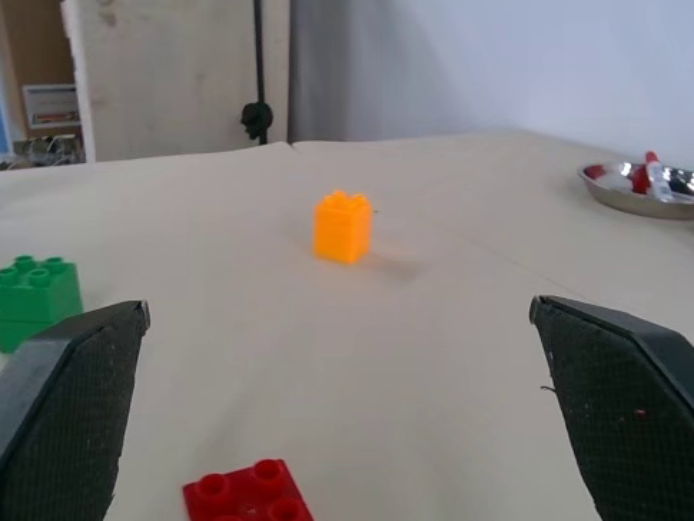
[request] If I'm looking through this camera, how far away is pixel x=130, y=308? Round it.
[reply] 9cm.
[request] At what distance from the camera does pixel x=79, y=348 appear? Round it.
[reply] 7cm.
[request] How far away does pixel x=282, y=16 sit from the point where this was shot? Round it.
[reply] 123cm.
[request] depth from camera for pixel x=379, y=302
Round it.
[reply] 34cm.
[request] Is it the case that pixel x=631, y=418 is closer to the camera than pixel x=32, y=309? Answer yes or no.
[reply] Yes.
